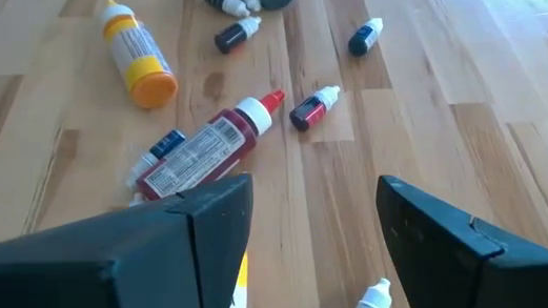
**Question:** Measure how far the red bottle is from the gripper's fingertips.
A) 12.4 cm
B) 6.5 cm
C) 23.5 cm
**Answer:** A

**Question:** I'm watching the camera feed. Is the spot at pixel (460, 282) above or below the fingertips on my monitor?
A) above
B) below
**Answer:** B

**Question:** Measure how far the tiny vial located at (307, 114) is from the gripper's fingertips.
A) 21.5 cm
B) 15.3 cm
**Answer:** B

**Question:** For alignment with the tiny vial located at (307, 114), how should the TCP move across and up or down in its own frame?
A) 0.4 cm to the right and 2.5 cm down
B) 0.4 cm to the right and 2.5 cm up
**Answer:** A

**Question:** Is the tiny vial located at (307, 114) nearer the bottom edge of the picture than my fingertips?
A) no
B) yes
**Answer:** A

